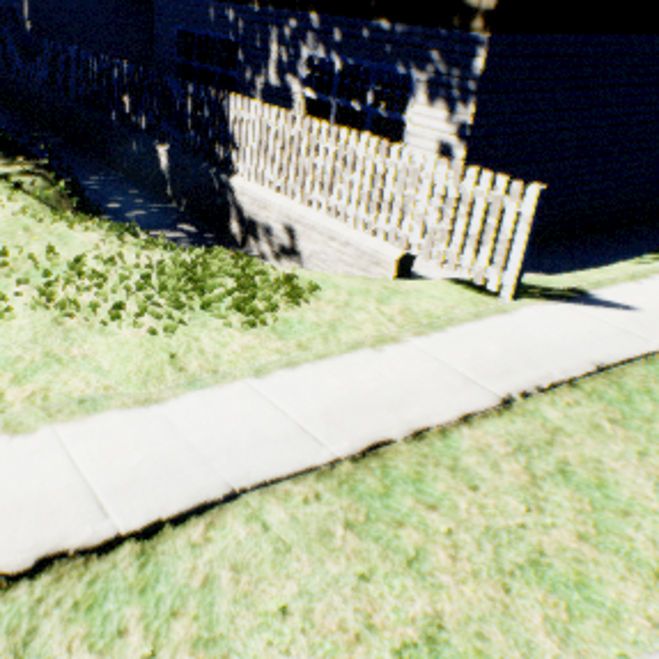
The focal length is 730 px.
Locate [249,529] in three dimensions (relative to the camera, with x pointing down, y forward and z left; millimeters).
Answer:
(1193, 4466, 513)

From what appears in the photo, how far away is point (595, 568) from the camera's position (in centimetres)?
475

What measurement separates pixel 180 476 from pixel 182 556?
72 centimetres

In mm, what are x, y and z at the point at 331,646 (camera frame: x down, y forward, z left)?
(1575, 3835, 27)

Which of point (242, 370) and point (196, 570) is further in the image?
point (242, 370)

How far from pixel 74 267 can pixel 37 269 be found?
1.33 feet

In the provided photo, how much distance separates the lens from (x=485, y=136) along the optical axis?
11.8m

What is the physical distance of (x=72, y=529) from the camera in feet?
13.7

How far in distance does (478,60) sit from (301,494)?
8287mm

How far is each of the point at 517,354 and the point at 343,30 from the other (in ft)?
26.5

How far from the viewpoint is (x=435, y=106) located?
38.8 ft

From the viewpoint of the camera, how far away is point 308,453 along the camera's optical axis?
5275 millimetres

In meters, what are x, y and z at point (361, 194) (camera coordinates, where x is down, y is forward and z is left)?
(-1.79, 9.86, -0.34)

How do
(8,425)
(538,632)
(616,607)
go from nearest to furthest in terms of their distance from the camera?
(538,632), (616,607), (8,425)

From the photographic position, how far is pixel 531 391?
21.7ft

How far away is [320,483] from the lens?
196 inches

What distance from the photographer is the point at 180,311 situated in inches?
283

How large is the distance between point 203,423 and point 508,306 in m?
4.03

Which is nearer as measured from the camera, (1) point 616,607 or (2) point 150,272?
(1) point 616,607

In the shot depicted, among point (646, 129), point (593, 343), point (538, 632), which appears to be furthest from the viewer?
point (646, 129)

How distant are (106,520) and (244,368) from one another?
84.4 inches

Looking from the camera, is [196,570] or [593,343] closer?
[196,570]

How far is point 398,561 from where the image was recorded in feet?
14.7
